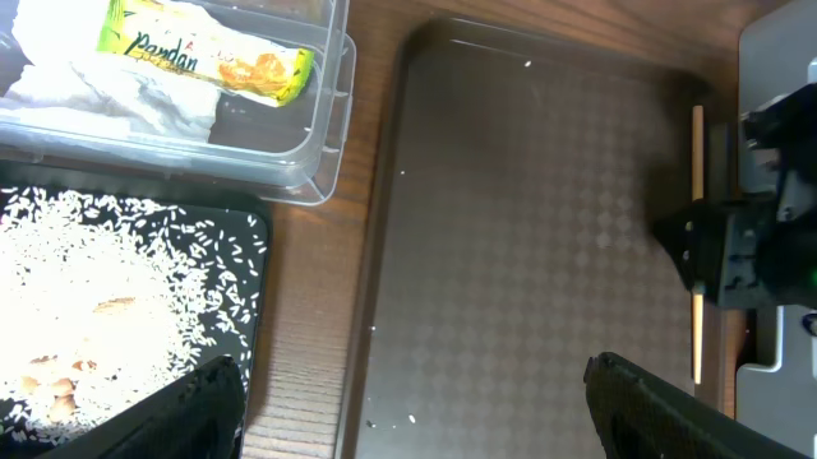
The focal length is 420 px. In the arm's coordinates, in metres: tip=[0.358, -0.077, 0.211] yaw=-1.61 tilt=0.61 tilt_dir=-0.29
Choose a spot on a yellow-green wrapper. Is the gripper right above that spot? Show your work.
Yellow-green wrapper: at (162, 32)
Going straight down, the gripper lands at: (358, 314)
Gap right in the image ~ -0.143 m
Gap up in the image ~ 0.194 m
Image right, in the arm's axes = (cos(yaw), sin(yaw)) = (cos(-1.61), sin(-1.61)) = (-0.039, -0.999)
Image up, in the arm's axes = (-sin(yaw), cos(yaw)) = (0.999, -0.039)
Move = gap right * image right + gap up * image up = -0.143 * (-0.039, -0.999) + 0.194 * (0.999, -0.039) = (0.199, 0.135) m
New position = tip + move = (0.358, -0.077) + (0.199, 0.135) = (0.557, 0.058) m
Distance to move = sqrt(0.199**2 + 0.135**2) = 0.240 m
Lined up (within 0.02 m)? 0.240 >= 0.02, so no
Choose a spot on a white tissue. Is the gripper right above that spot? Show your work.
White tissue: at (92, 93)
Going straight down, the gripper lands at: (358, 314)
Gap right in the image ~ -0.180 m
Gap up in the image ~ 0.143 m
Image right, in the arm's axes = (cos(yaw), sin(yaw)) = (cos(-1.61), sin(-1.61)) = (-0.039, -0.999)
Image up, in the arm's axes = (-sin(yaw), cos(yaw)) = (0.999, -0.039)
Move = gap right * image right + gap up * image up = -0.180 * (-0.039, -0.999) + 0.143 * (0.999, -0.039) = (0.150, 0.174) m
New position = tip + move = (0.358, -0.077) + (0.150, 0.174) = (0.508, 0.097) m
Distance to move = sqrt(0.150**2 + 0.174**2) = 0.230 m
Lined up (within 0.02 m)? 0.230 >= 0.02, so no
